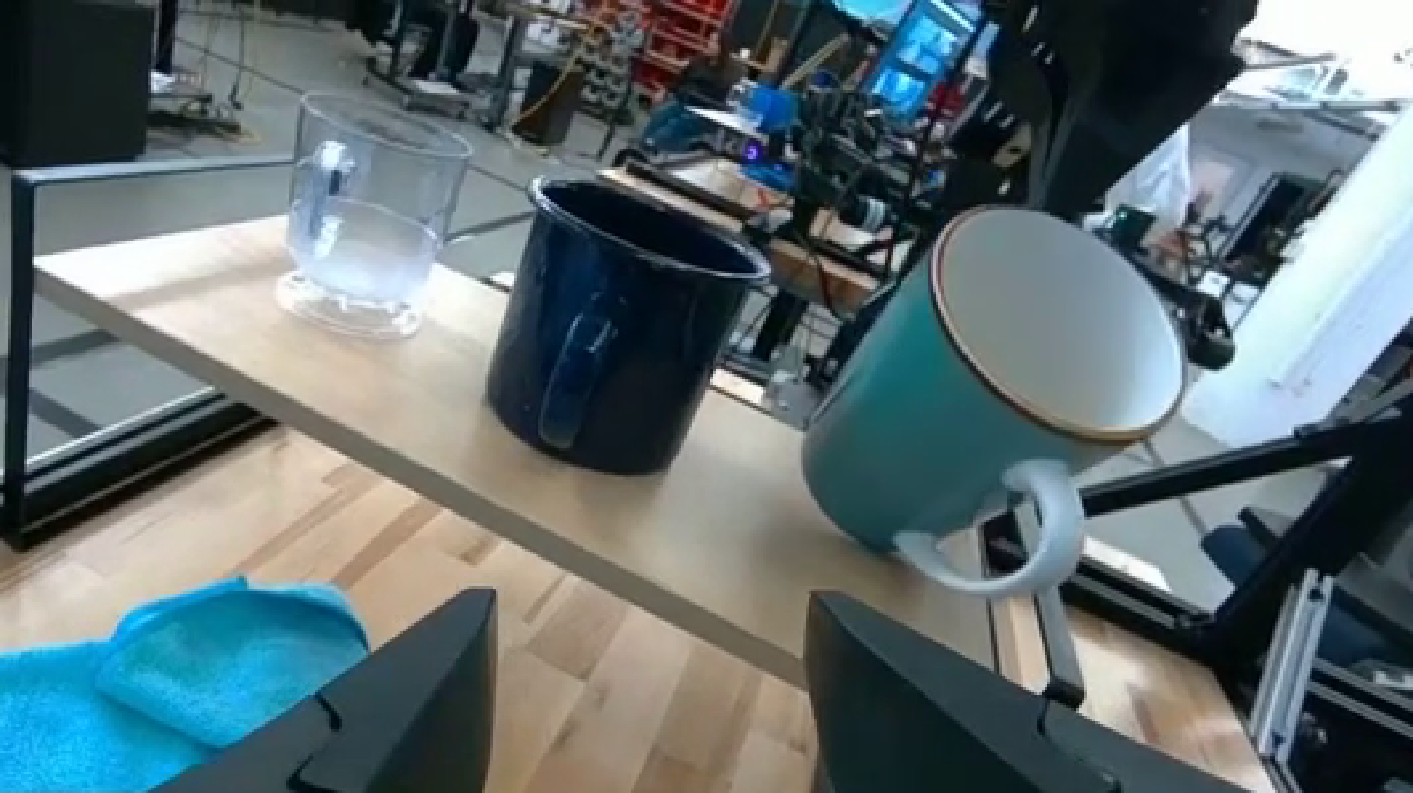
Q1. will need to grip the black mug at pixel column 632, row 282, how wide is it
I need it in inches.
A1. 3.2

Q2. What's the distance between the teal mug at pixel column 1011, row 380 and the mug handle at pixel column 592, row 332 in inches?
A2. 5.4

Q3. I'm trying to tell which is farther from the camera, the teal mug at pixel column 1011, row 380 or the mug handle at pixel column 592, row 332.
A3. mug handle

